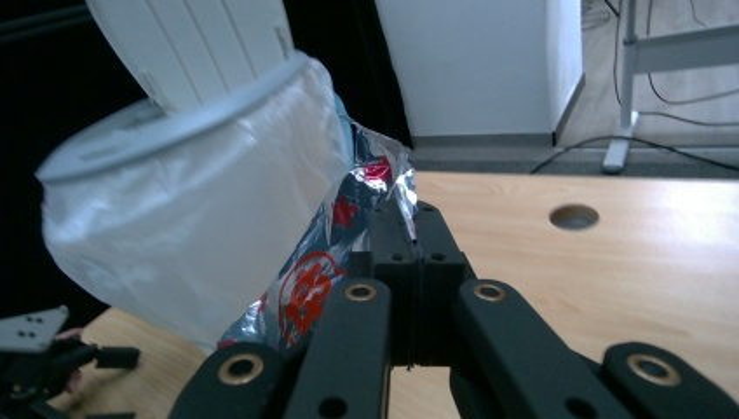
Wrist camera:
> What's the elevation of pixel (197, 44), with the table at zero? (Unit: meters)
0.283 metres.
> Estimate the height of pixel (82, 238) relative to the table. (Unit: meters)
0.212 metres.
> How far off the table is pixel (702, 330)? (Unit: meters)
0.000 metres.
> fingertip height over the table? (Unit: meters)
0.218 metres.
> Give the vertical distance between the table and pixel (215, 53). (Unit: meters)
0.272 metres.
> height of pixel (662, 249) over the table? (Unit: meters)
0.000 metres.
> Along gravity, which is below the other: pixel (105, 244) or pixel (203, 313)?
Pixel (203, 313).
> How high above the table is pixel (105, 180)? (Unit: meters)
0.235 metres.
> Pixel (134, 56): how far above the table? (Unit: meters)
0.292 metres.
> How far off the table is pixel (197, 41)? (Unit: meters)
0.285 metres.
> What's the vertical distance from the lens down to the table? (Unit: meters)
0.280 metres.
